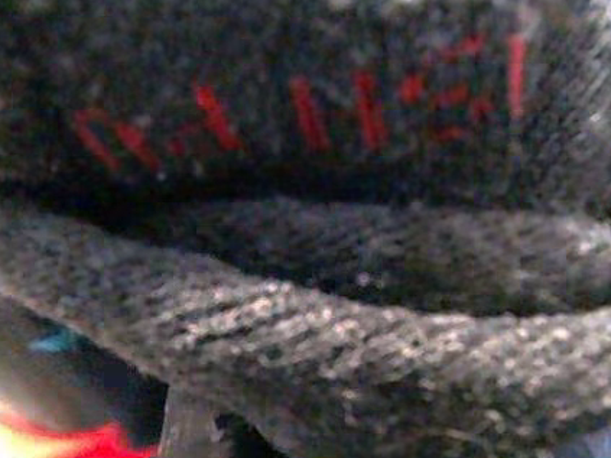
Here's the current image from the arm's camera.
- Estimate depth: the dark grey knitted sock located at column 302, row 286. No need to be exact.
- 0.05 m
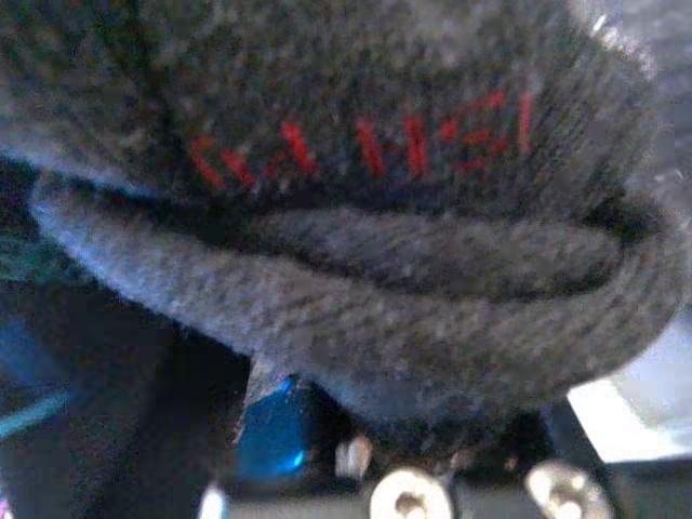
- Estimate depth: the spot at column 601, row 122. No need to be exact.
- 0.05 m
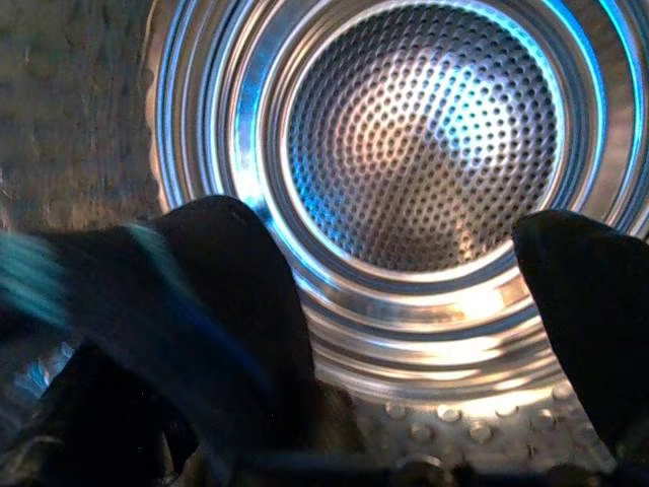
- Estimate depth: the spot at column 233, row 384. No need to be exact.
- 0.07 m
